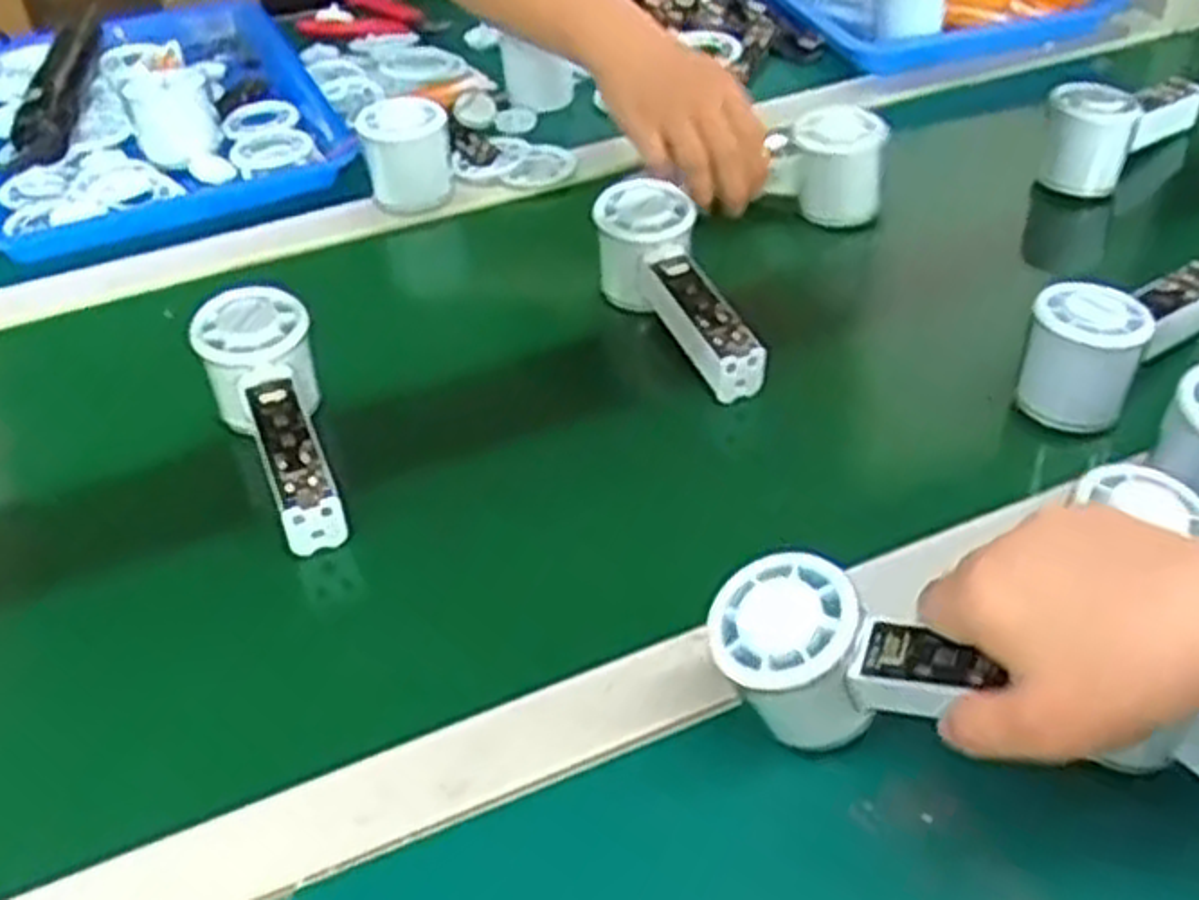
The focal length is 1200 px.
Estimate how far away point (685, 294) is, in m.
0.655
